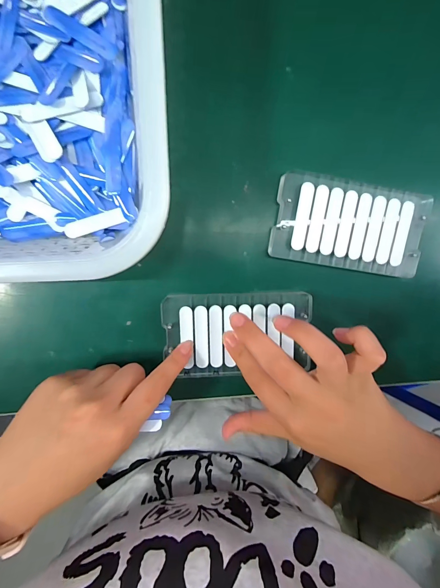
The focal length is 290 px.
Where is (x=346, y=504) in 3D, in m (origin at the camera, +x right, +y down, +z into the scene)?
(0.225, 0.373, 0.516)

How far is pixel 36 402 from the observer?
0.637 ft

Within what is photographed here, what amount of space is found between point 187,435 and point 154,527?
0.108m

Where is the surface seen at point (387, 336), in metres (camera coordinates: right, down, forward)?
(0.149, 0.038, 0.258)

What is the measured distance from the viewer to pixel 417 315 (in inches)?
10.52

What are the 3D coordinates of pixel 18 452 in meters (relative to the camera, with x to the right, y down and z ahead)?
(-0.130, 0.102, 0.187)

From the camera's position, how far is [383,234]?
236mm

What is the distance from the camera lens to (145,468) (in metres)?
0.300

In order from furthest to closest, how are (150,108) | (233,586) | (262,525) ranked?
(262,525), (233,586), (150,108)

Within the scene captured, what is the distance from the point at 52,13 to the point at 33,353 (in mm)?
242

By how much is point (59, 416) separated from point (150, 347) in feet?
0.271

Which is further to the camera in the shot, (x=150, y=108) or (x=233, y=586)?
(x=233, y=586)

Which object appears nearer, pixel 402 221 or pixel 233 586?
pixel 233 586

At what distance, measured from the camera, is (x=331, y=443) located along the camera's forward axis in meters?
0.210

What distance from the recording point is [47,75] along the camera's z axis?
191 mm

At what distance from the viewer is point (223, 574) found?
0.190 metres

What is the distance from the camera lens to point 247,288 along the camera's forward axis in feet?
0.817

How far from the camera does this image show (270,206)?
24.1 cm

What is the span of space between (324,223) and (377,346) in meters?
0.102

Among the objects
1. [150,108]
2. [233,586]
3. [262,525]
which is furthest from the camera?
[262,525]

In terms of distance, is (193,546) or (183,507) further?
(183,507)

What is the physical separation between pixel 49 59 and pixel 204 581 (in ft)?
1.164

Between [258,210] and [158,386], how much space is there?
158 millimetres
